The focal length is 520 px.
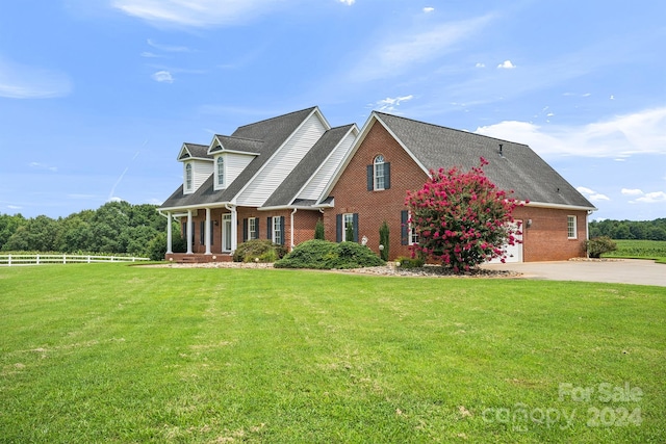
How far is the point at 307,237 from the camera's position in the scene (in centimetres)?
2838

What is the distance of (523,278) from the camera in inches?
634

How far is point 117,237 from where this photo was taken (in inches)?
2488

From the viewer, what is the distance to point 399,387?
206 inches

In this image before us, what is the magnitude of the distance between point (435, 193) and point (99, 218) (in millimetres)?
59619

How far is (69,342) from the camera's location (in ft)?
24.4

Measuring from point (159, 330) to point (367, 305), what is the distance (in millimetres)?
4096

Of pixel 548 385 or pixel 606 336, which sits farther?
pixel 606 336

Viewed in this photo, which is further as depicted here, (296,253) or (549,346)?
(296,253)

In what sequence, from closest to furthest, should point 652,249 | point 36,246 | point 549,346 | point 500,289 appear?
1. point 549,346
2. point 500,289
3. point 652,249
4. point 36,246

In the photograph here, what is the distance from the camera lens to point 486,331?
7.82 metres

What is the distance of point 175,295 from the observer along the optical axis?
1234 cm

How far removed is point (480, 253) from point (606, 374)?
12140mm

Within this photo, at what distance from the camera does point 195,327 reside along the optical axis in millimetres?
8320

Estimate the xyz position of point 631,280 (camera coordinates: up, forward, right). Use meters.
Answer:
(-1.72, 15.48, 8.81)

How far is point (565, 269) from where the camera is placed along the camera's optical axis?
793 inches

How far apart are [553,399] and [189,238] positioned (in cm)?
2971

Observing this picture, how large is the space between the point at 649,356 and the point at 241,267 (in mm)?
17866

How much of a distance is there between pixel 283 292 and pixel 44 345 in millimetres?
5900

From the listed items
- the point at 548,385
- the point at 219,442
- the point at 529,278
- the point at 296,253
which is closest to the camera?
the point at 219,442

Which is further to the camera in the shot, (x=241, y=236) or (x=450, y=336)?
(x=241, y=236)

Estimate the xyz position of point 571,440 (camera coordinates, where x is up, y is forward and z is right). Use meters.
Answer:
(-1.74, 4.18, 1.90)

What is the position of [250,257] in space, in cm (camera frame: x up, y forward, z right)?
(-176, 2614, -413)
